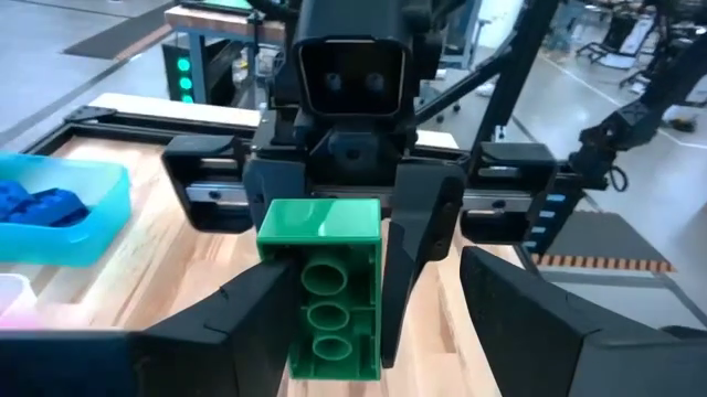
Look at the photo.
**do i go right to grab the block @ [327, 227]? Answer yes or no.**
No

